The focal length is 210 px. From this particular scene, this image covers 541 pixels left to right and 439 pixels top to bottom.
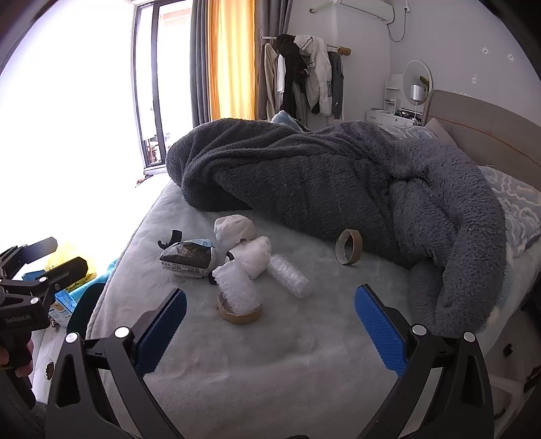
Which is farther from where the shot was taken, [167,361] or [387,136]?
[387,136]

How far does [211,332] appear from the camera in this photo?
0.208m

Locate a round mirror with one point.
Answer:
(418,79)

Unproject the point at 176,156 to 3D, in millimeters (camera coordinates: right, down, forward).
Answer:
(-235, -180, 462)

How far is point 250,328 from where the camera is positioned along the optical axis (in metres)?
0.218

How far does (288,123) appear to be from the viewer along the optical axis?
0.680 m

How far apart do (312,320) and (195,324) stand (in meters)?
0.139

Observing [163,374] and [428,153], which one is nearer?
[163,374]

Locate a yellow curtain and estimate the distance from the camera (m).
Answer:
(233, 57), 1.446 m

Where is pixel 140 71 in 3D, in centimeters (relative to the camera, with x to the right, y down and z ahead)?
(-146.4, -176.2, 148.1)

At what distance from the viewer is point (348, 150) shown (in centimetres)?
41.7

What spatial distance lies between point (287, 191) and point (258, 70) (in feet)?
5.709

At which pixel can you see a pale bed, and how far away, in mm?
[271, 355], 190 mm

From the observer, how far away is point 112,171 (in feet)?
4.612

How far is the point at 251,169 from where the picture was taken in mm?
380

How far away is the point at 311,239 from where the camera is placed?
380 mm

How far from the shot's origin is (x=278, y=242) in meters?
0.370

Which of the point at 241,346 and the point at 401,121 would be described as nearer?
the point at 241,346

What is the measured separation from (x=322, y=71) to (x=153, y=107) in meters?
1.847

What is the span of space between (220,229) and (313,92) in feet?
6.524

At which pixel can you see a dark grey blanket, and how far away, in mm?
(338, 176), 362 mm
